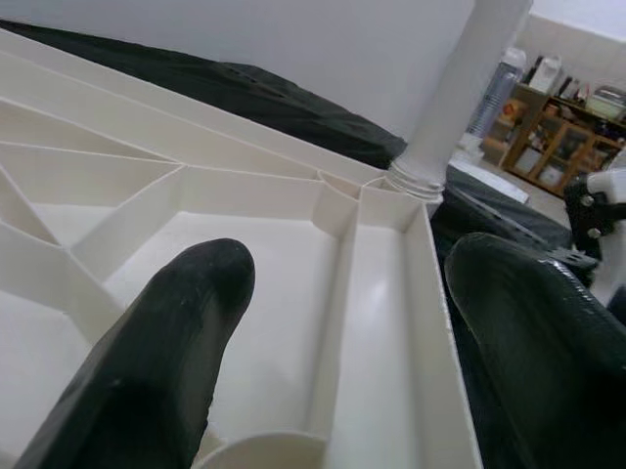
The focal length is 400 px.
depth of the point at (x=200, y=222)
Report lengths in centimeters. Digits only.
21.3
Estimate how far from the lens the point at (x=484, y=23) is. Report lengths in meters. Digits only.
0.296
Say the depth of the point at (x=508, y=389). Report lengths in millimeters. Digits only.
75
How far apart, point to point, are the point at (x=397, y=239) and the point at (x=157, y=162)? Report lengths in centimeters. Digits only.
16.8
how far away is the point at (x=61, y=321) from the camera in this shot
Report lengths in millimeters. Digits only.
138
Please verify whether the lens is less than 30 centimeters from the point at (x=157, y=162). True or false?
true
